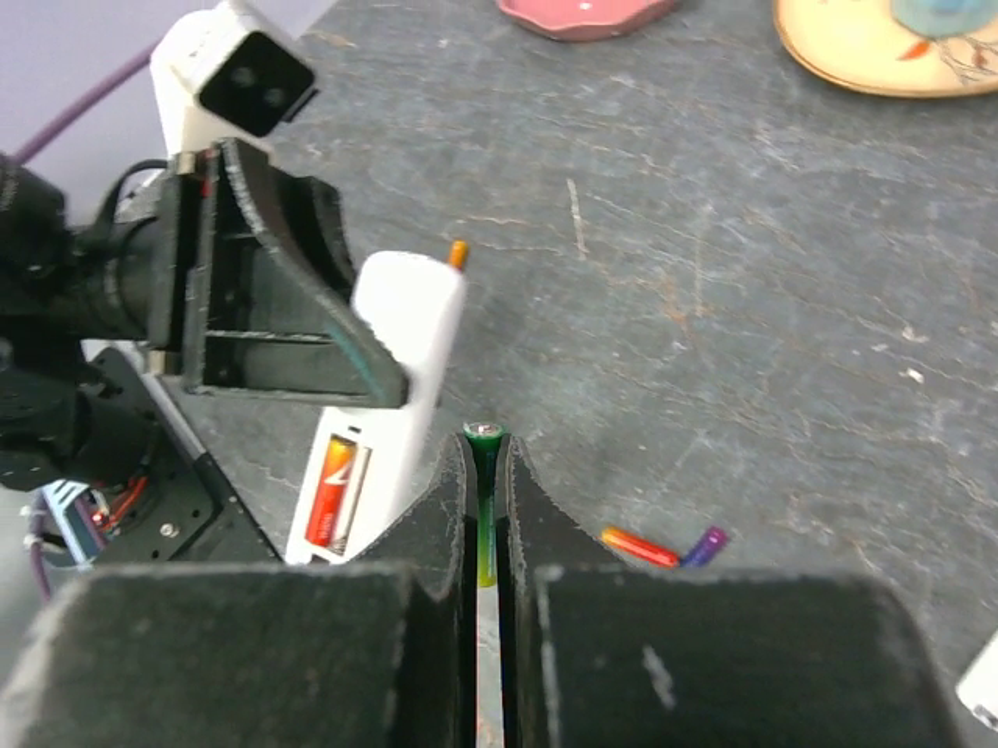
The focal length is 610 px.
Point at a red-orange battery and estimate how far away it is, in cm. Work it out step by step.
Location: (340, 452)
Edge pixels: (316, 544), (345, 439)
Apparent size = √((345 − 316)² + (544 − 439)²) = 109 px
Actual size ≈ 4.4 cm
Depth = focal length × actual size ÷ apparent size = 610 × 4.4 ÷ 109 = 24.6 cm
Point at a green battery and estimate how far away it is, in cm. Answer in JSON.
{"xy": [484, 437], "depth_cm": 14.1}
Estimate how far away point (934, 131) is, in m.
0.38
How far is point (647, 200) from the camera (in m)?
0.42
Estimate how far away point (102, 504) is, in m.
0.46
